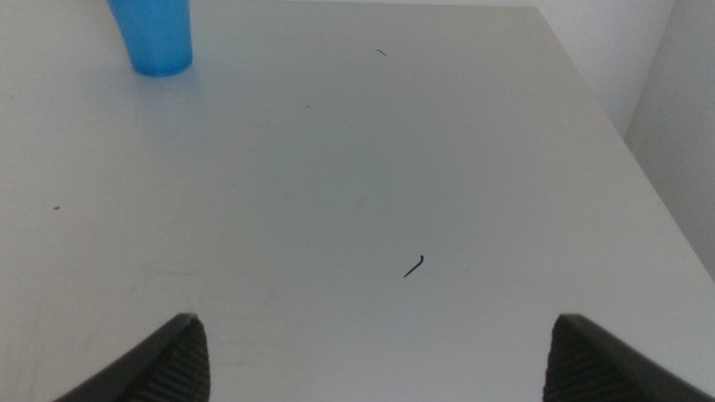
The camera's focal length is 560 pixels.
**Is pixel [366, 230] nearer to the point the photo was taken from than pixel [204, 111]?**
Yes.

**Is pixel [651, 384] nearer to the point the photo was taken from than pixel [345, 310]?**
Yes.

**Is pixel [68, 139] nearer to the point the photo was taken from than pixel [557, 295]?**
No.

